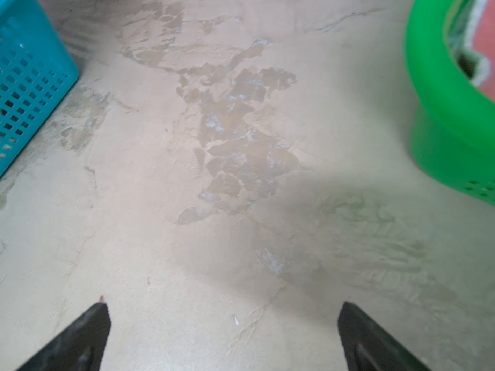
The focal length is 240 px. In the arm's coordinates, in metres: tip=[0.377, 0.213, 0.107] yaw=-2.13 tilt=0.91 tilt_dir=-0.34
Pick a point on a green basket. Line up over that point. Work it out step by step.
Green basket: pixel (481, 150)
Where the gripper would land: (254, 308)
Offset right in the image ≈ 0.103 m
Offset up in the image ≈ 0.055 m
Image right, in the arm's axes = (cos(yaw), sin(yaw)) = (cos(-2.13), sin(-2.13)) = (-0.531, -0.848)
Image up, in the arm's axes = (-sin(yaw), cos(yaw)) = (0.848, -0.531)
Move = offset right · image right + offset up · image up = 0.103 · (-0.531, -0.848) + 0.055 · (0.848, -0.531) = (-0.008, -0.117) m
Target = tip + move = (0.377, 0.213) + (-0.008, -0.117) = (0.369, 0.096) m
Distance to move = √((-0.008)² + (-0.117)²) = 0.117 m
Lined up to begin with (within 0.02 m)? 0.117 ≥ 0.02, so no
